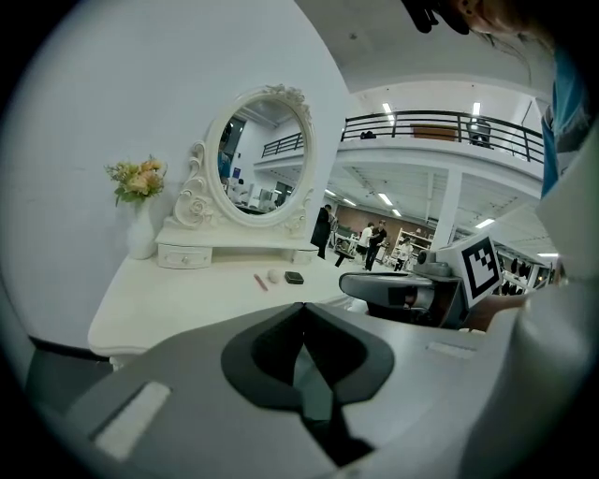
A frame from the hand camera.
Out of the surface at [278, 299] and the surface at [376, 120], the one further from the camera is the surface at [376, 120].
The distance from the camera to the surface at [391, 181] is 10.5 feet.
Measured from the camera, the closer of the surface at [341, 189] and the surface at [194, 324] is the surface at [194, 324].
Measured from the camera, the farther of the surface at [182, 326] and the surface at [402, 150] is the surface at [402, 150].
